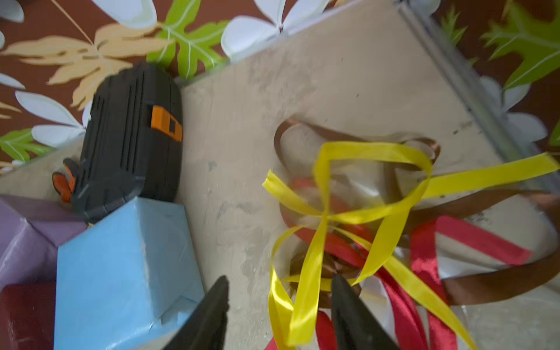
the yellow ribbon at 372,152 approach depth from the fingertips ... 16 centimetres
L/R of the yellow ribbon at 372,152 w.r.t. gripper ... Right
